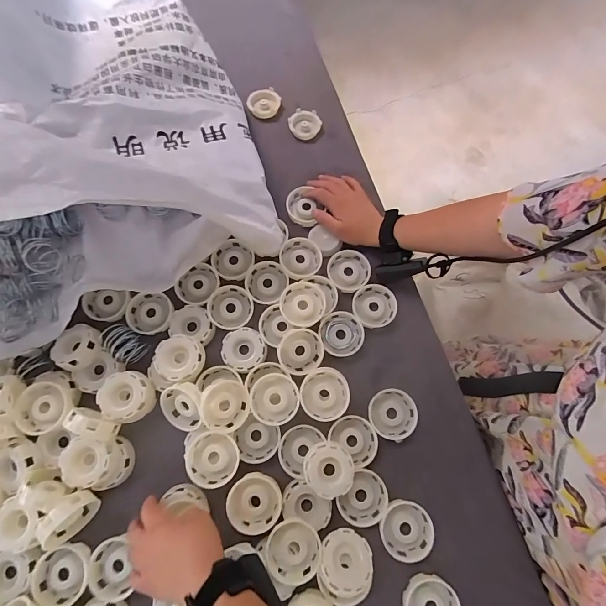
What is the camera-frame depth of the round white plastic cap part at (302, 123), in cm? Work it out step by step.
Edges: (287, 124), (322, 124)
Physical size across the line of sight ≈ 6.3 cm
Apparent size = 322 - 287 = 35 px
Focal length ≈ 340 px
Distance = focal length · physical size / apparent size = 340 · 6.3 / 35 = 61.2 cm
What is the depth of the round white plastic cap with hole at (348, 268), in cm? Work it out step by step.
Edges: (326, 271), (371, 271)
Physical size across the line of sight ≈ 7.0 cm
Apparent size = 371 - 326 = 45 px
Distance = focal length · physical size / apparent size = 340 · 7.0 / 45 = 52.9 cm
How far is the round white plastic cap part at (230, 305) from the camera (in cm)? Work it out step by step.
Edges: (206, 307), (253, 307)
Physical size across the line of sight ≈ 7.2 cm
Apparent size = 253 - 206 = 47 px
Distance = focal length · physical size / apparent size = 340 · 7.2 / 47 = 52.1 cm
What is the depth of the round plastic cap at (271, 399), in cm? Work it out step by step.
Edges: (274, 373), (274, 425)
Physical size across the line of sight ≈ 7.2 cm
Apparent size = 425 - 373 = 52 px
Distance = focal length · physical size / apparent size = 340 · 7.2 / 52 = 47.1 cm
